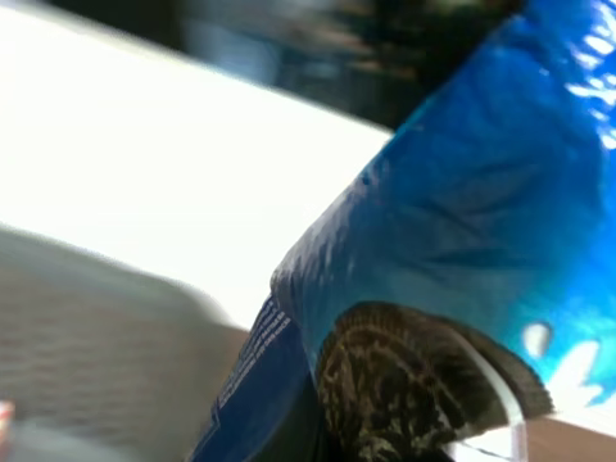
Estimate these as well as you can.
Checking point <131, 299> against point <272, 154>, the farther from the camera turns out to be point <272, 154>.
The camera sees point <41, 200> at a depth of 23.5 in.
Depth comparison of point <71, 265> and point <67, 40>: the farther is point <67, 40>.
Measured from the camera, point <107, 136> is 21.0 in away.
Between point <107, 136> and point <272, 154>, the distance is 8.1 in.
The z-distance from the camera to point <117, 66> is 19.3 in.
